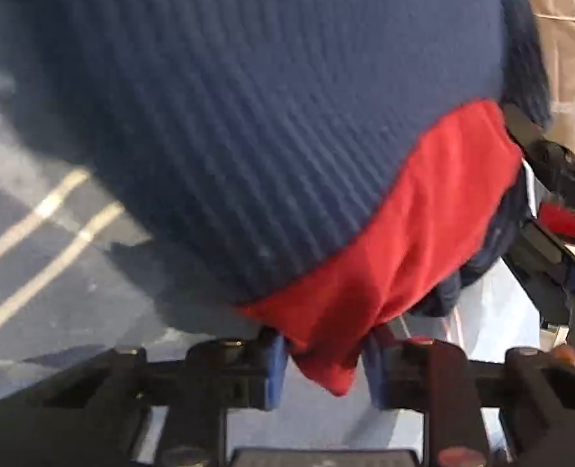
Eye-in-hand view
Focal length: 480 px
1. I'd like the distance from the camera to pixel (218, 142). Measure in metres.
Roughly 0.092 m.
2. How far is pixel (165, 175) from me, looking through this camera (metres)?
Depth: 0.094 m.
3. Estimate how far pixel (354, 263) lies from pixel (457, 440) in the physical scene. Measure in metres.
My estimate is 0.052 m.
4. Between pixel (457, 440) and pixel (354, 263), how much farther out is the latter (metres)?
My estimate is 0.045 m.
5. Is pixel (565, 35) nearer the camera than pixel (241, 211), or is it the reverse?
Pixel (241, 211) is closer.
